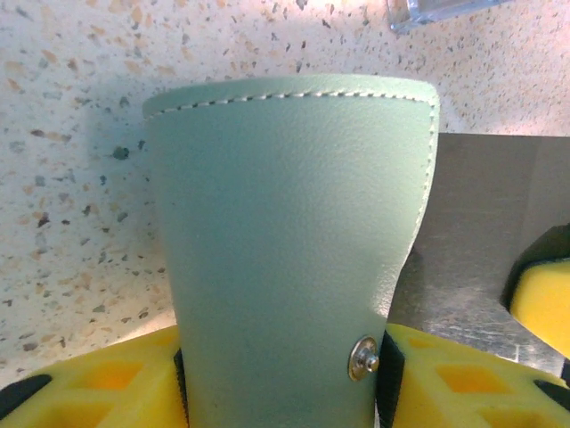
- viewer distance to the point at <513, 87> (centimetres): 22.7
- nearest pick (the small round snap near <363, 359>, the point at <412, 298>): small round snap near <363, 359>
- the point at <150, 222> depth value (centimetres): 9.5
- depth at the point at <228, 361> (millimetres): 63
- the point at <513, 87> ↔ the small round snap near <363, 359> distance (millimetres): 237
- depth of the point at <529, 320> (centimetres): 8.7
